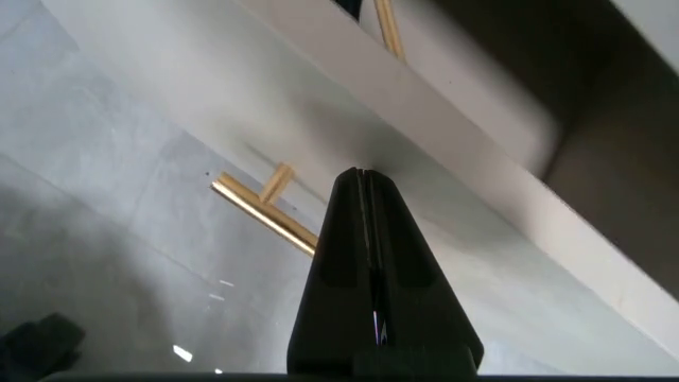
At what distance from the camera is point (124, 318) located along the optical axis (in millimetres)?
579

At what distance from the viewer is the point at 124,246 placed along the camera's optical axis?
1.915 ft

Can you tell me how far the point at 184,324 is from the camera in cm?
60.0

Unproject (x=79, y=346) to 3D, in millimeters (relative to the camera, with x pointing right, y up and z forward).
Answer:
(-422, -256, 559)

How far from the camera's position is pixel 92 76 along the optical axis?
22.79 inches

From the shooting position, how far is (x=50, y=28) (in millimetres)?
567

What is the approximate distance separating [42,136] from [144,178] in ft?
0.548

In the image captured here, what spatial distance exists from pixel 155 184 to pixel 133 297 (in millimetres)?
197

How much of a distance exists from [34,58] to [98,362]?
1.662 feet

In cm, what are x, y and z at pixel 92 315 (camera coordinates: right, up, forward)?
(-40.6, -20.9, 56.8)

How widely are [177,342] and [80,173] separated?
33.0 cm

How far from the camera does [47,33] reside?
563 millimetres

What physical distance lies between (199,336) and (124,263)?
0.593 ft

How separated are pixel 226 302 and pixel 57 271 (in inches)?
10.76

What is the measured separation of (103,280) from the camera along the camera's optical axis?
0.574m

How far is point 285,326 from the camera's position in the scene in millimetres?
641

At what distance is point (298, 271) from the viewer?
64.7 centimetres

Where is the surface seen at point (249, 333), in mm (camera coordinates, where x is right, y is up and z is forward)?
(-159, -262, 625)

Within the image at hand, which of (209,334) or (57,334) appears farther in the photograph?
(209,334)
